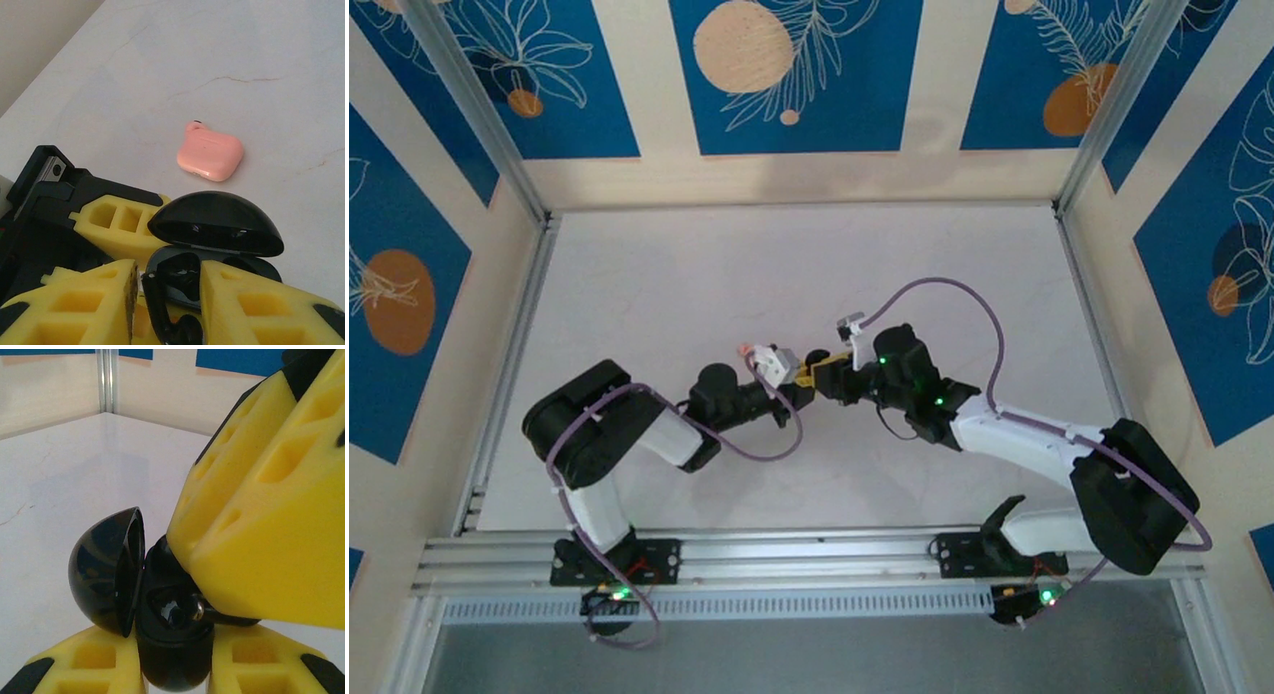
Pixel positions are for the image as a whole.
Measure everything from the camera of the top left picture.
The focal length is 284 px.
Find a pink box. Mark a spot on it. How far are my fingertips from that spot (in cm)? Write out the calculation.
Where the fingertips would meet: at (169, 273), depth ≈ 9.4 cm
Pink box: at (211, 154), depth ≈ 25.2 cm
Forward = object depth − fingertip depth = 25.2 − 9.4 = 15.8 cm
Right of the fingertips ≈ 3.9 cm
Down from the fingertips ≈ -4.9 cm
Total distance = √(forward² + right² + down²) = √(15.8² + 3.9² + (-4.9)²) = 17.0 cm
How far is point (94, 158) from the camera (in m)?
0.354
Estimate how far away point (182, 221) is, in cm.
9.6
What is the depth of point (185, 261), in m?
0.104
